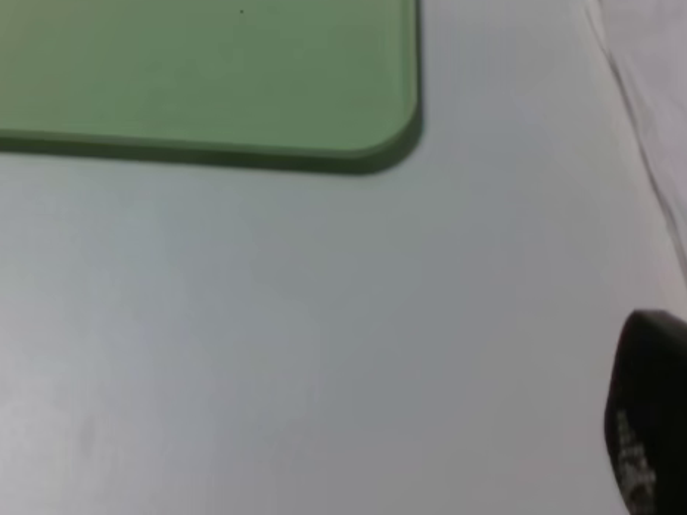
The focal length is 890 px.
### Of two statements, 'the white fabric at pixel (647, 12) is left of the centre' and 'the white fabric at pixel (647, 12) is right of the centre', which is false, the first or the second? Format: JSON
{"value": "the first"}

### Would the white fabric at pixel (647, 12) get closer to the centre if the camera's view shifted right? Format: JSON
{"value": "yes"}

